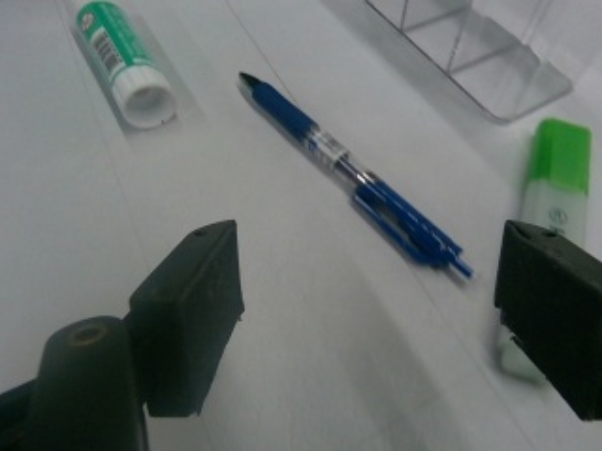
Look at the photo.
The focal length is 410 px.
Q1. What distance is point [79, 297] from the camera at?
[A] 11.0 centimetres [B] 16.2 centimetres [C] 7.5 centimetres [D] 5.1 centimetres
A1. [B]

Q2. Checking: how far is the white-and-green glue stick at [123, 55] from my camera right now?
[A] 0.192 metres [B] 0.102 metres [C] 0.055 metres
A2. [A]

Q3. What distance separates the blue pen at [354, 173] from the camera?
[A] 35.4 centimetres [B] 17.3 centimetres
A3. [B]

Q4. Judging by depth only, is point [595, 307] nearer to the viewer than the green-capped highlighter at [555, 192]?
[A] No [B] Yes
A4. [B]

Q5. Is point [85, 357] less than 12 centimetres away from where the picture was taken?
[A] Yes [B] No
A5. [A]

